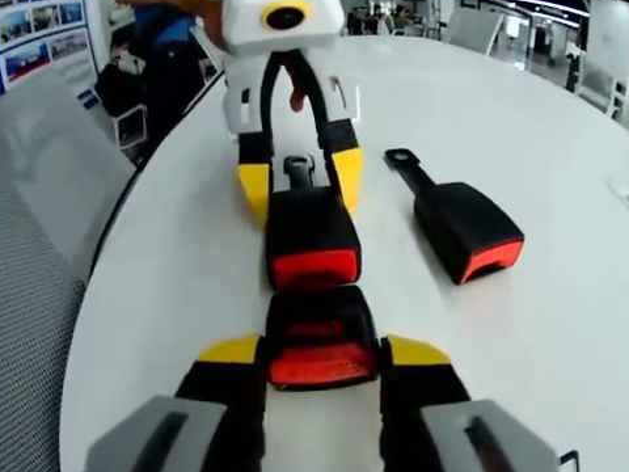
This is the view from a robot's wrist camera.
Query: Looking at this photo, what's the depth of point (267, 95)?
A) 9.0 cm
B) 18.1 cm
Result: B
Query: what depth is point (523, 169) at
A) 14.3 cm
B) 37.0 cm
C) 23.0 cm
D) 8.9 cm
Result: C
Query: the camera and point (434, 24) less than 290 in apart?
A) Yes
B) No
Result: A
